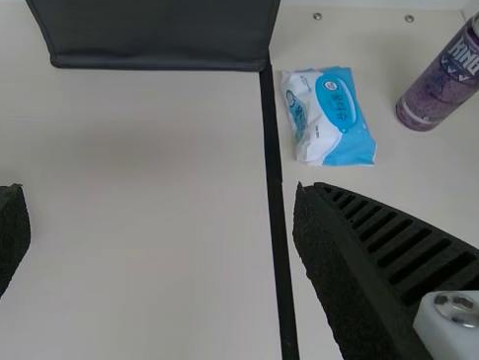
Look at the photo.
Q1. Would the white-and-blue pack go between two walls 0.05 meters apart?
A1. No.

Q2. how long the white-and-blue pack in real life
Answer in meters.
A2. 0.121 meters.

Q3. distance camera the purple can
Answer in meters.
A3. 0.387 meters.

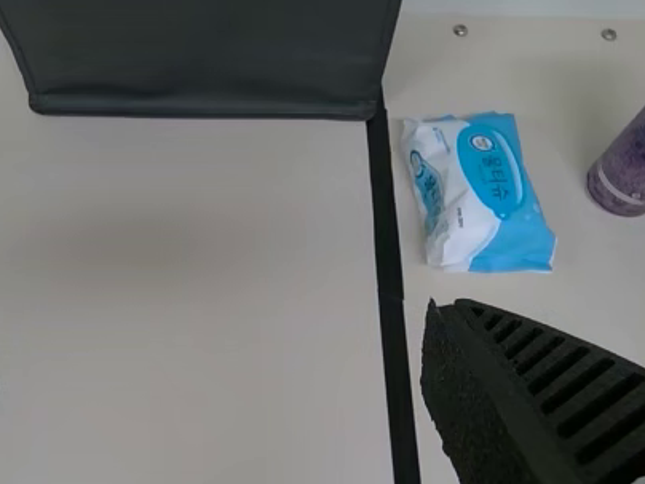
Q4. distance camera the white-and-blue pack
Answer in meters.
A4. 0.442 meters.

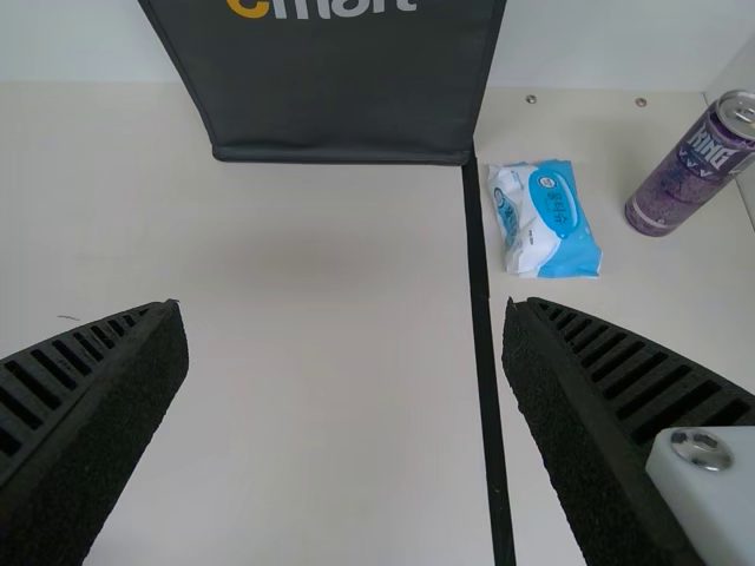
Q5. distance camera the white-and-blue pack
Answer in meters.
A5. 0.442 meters.

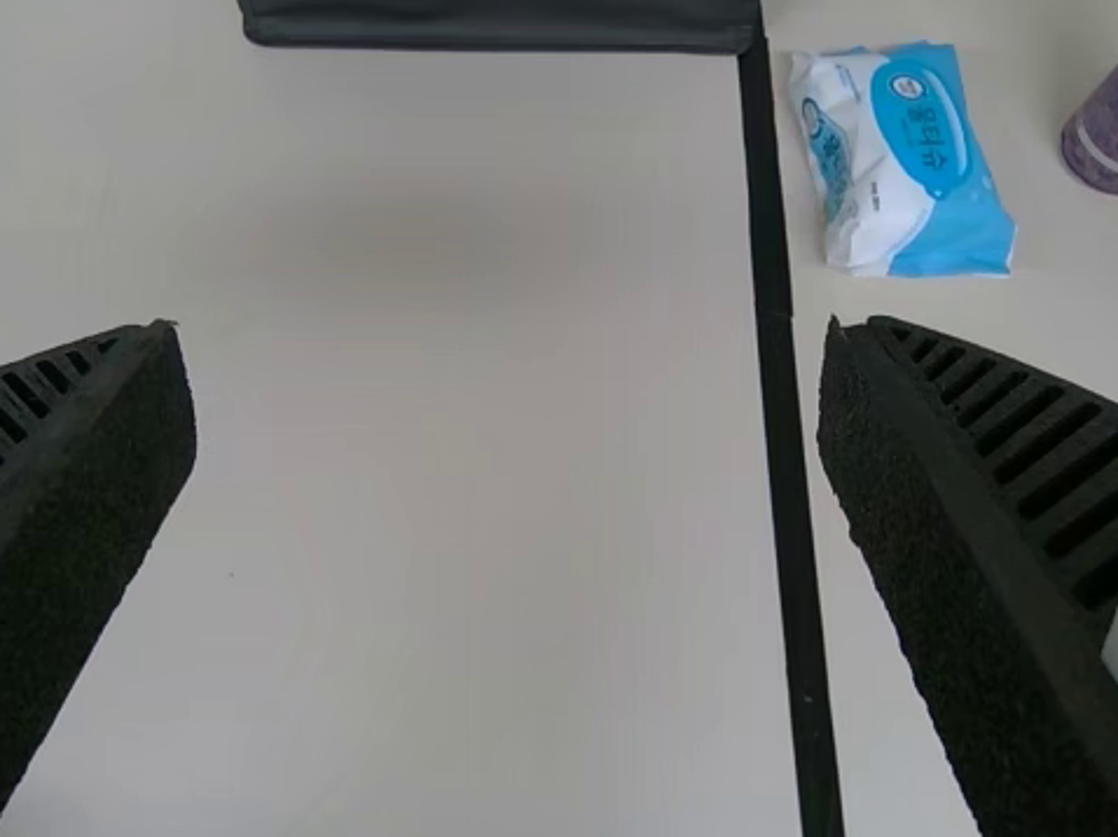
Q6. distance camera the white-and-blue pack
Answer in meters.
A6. 0.442 meters.

